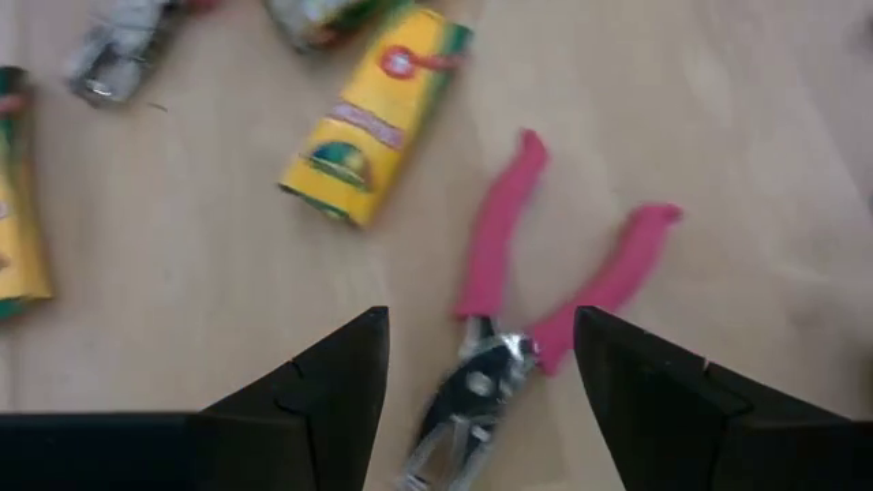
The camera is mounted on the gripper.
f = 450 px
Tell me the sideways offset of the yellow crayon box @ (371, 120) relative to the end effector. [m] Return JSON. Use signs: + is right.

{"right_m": -0.036}

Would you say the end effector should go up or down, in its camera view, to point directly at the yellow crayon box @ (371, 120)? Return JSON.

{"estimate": "up"}

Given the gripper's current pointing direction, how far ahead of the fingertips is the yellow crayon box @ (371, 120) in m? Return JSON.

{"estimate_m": 0.077}

